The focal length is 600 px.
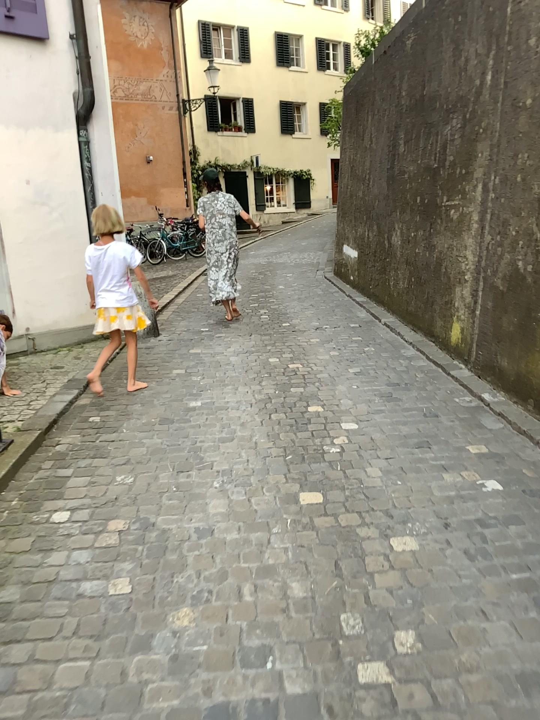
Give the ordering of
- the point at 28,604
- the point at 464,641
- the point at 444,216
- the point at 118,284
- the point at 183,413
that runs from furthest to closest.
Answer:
1. the point at 444,216
2. the point at 118,284
3. the point at 183,413
4. the point at 28,604
5. the point at 464,641

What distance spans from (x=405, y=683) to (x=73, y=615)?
1111mm

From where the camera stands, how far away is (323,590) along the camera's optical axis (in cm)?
214

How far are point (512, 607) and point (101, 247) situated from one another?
323cm

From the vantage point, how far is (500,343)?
13.0 feet

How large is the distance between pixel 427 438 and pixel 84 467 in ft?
6.12

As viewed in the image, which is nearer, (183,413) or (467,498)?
(467,498)

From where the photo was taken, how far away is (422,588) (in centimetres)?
214

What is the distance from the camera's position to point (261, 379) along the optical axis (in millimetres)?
4430

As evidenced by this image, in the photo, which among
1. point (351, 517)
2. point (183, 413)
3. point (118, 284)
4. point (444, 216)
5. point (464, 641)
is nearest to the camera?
point (464, 641)

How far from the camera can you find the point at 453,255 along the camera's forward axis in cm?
476

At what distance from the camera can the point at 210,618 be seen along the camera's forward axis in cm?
202

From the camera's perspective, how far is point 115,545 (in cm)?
244

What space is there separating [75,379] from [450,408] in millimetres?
2638

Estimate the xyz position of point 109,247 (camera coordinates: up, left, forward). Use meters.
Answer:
(0.74, 1.09, 4.05)

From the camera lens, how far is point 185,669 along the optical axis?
5.94 ft

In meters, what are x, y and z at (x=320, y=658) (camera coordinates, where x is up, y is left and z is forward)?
(-0.92, -0.15, 1.84)

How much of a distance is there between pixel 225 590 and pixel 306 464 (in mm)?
1050

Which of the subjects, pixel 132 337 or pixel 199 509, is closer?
pixel 199 509

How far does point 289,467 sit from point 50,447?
135cm

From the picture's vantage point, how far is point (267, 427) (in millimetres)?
3582

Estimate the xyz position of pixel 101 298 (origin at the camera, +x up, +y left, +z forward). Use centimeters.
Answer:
(40, 114, 405)
